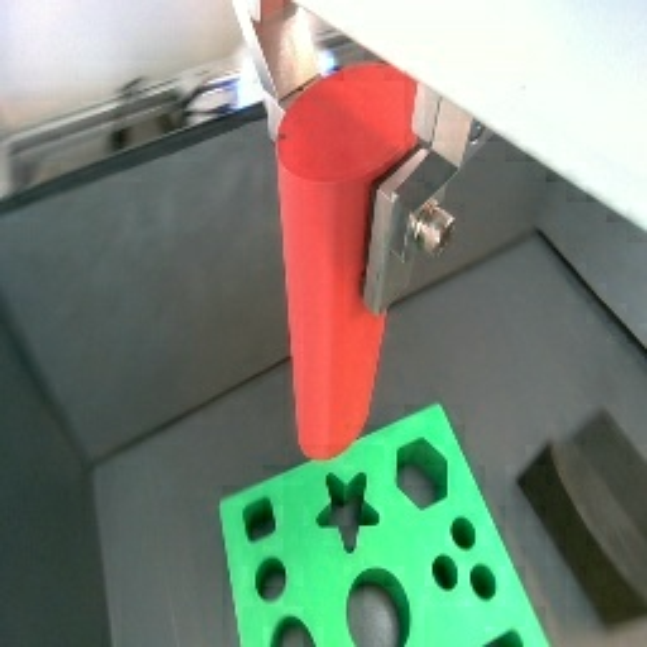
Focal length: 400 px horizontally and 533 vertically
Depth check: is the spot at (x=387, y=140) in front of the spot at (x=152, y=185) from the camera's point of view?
yep
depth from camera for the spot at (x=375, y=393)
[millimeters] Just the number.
468
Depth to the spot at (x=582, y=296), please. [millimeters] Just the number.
530
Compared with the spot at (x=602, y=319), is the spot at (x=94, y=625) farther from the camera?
nope
